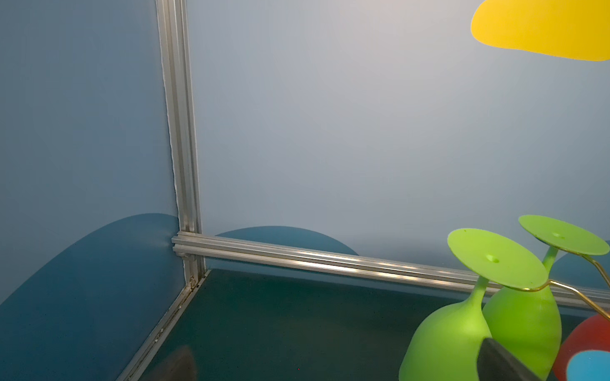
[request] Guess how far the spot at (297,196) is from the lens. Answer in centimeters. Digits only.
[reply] 58.2
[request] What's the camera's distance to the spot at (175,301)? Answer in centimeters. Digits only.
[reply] 60.6
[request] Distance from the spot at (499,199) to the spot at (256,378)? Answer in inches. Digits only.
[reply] 20.5
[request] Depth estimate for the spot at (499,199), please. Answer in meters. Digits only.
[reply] 0.517
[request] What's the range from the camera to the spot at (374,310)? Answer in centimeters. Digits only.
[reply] 53.7
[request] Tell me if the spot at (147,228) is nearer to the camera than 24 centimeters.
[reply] No
